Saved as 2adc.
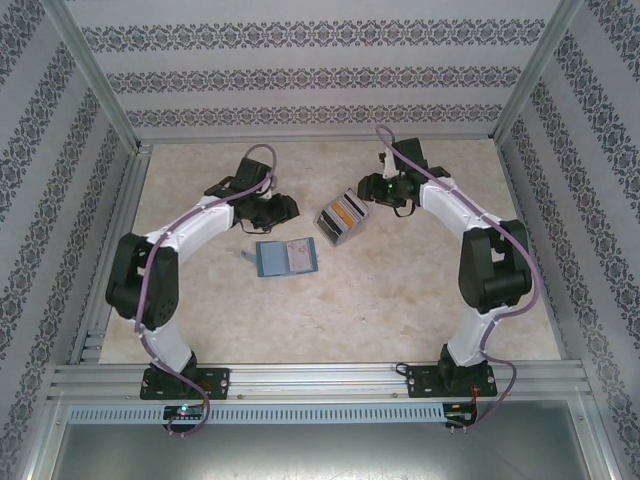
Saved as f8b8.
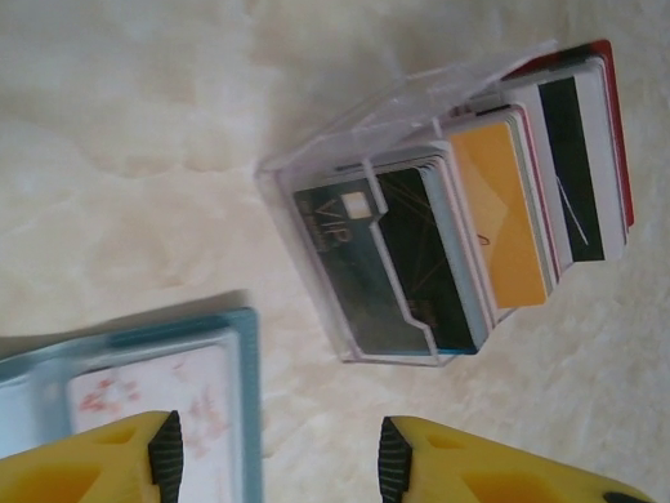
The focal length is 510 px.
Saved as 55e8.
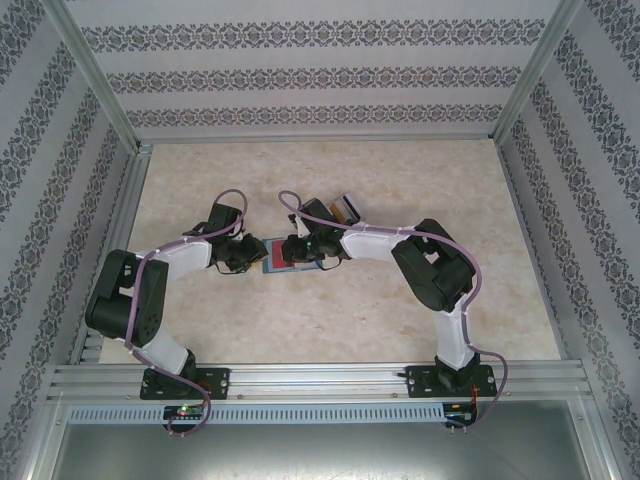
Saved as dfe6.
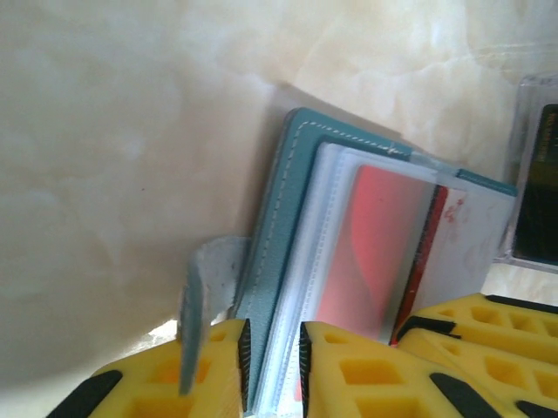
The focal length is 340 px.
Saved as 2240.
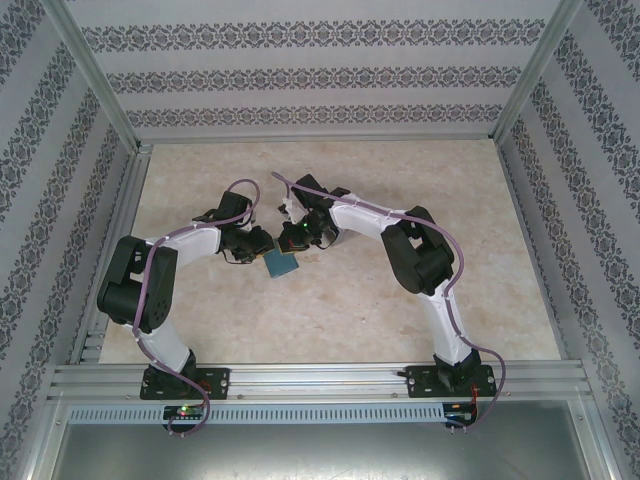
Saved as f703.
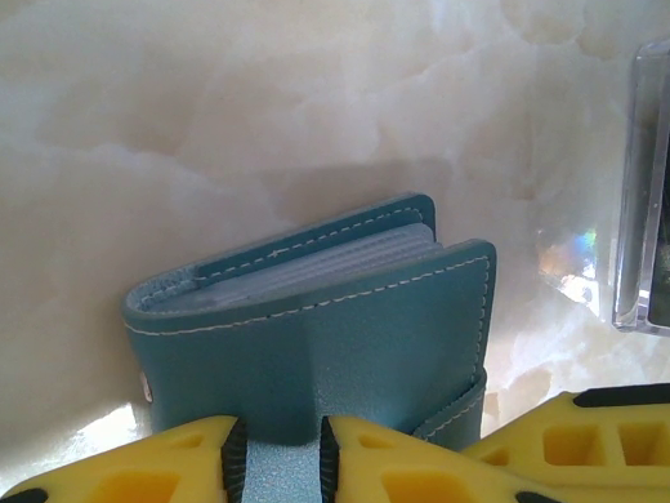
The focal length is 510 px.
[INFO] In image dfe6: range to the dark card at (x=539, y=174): 18 centimetres
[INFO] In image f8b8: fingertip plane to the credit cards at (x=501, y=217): 12 centimetres
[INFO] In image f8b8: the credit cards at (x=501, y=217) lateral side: right
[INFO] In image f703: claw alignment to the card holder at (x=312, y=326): 1 centimetre to the right, 2 centimetres up
